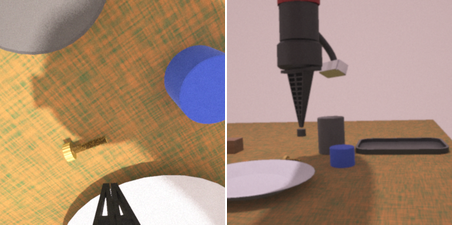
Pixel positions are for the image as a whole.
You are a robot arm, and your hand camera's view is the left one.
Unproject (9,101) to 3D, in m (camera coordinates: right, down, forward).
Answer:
(-0.074, -0.008, 0.169)

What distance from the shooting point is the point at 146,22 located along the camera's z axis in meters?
0.155

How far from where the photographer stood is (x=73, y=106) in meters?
0.175

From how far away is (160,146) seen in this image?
0.198 m

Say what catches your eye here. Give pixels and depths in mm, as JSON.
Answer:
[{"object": "bolt", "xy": [72, 149], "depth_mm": 181}, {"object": "cylinder", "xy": [207, 83], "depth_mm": 142}]

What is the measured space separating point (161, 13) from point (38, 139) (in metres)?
0.127

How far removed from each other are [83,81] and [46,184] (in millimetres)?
99

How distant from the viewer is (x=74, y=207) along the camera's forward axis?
0.219m

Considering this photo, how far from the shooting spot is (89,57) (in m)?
0.161

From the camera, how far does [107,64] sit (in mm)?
164

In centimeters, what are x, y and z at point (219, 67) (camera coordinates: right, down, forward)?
(6.1, -2.5, 13.8)

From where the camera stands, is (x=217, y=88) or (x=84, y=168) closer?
(x=217, y=88)

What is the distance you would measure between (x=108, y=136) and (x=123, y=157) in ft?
0.078

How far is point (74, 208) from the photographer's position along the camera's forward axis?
21.9cm

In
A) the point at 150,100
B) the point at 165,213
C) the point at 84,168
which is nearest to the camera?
the point at 150,100

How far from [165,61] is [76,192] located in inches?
5.30

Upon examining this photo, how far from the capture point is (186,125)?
0.630 feet
